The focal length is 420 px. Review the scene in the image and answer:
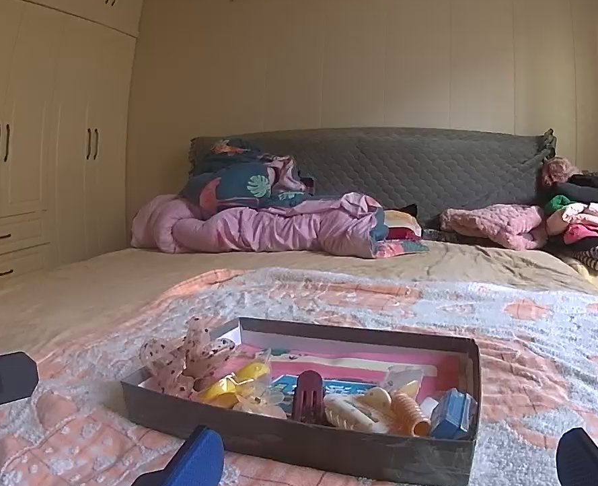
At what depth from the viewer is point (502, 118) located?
2153mm

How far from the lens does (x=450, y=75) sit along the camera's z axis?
2.237 meters

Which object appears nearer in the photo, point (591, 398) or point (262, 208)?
point (591, 398)

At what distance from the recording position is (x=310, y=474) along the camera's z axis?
10.04 inches

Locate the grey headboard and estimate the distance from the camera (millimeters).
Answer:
(427,165), 2134 millimeters

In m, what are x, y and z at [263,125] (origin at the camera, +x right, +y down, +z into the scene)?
(-0.254, -0.769, 2.640)

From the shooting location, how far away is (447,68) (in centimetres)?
224.1

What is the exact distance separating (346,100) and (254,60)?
0.729 meters

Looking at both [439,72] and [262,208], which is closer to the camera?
[262,208]

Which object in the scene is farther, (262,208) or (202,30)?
(202,30)

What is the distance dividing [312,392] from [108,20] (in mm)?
3306

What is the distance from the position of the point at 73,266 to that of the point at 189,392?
4.434 ft

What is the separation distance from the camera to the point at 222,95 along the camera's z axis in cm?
272.5

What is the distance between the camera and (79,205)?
261.2cm

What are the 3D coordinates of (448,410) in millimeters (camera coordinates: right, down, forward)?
(101, 114, 253)

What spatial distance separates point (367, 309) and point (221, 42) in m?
2.653

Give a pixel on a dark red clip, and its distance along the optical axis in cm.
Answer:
[307, 394], 35.2 cm

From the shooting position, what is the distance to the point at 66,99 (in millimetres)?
2386

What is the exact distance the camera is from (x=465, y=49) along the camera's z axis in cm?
219.1
